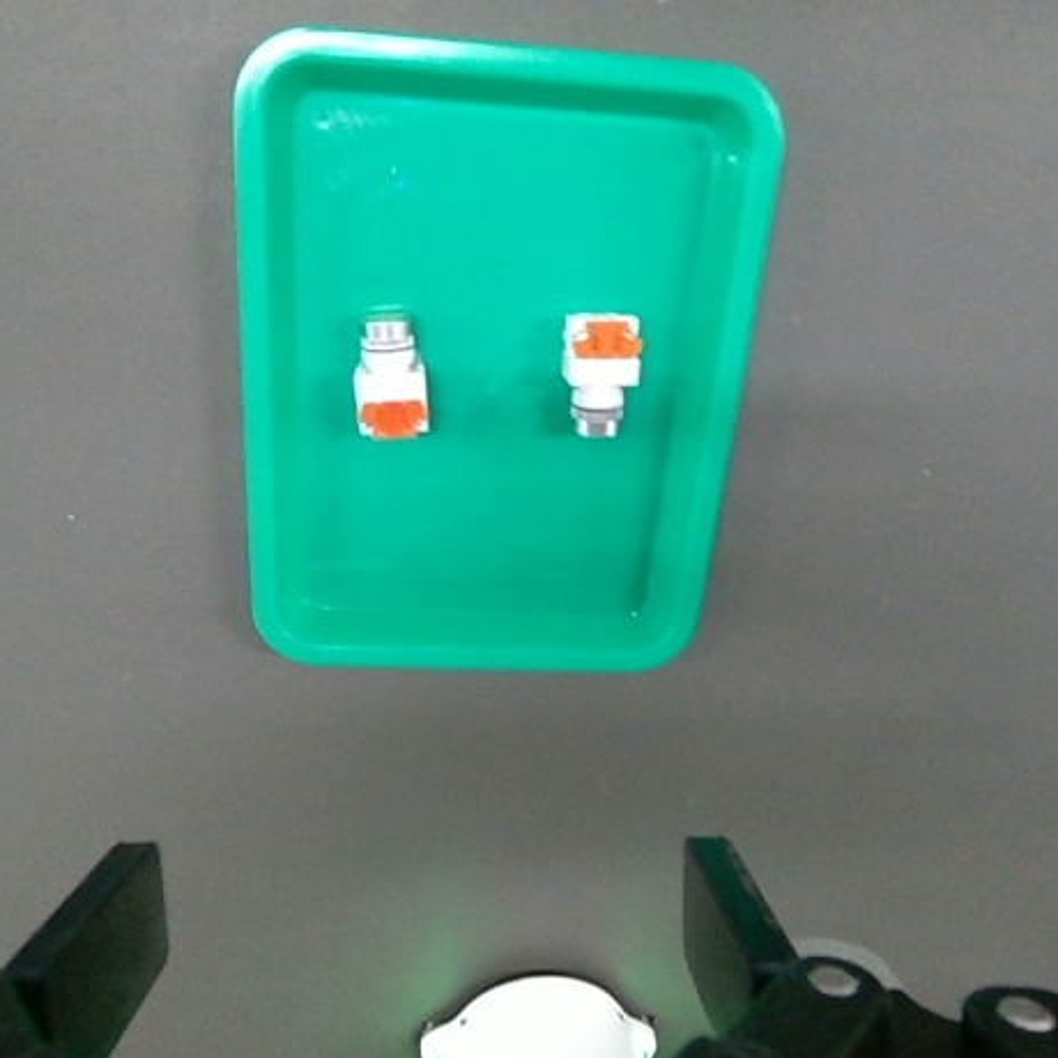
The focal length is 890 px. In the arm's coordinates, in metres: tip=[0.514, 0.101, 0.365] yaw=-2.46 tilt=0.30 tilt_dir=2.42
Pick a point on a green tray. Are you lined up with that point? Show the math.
Green tray: at (484, 189)
Where the gripper would land: (428, 428)
Error right in the image ≈ 0.034 m
Error up in the image ≈ 0.127 m
Image right, in the arm's axes = (cos(yaw), sin(yaw)) = (cos(-2.46), sin(-2.46)) = (-0.777, -0.630)
Image up, in the arm's axes = (-sin(yaw), cos(yaw)) = (0.630, -0.777)
Move = error right * image right + error up * image up = 0.034 * (-0.777, -0.630) + 0.127 * (0.630, -0.777) = (0.054, -0.120) m
New position = tip + move = (0.514, 0.101) + (0.054, -0.120) = (0.568, -0.019) m
Length of the move = sqrt(0.054^2 + (-0.120)^2) = 0.132 m
Lined up (within 0.02 m)? 0.132 >= 0.02, so no
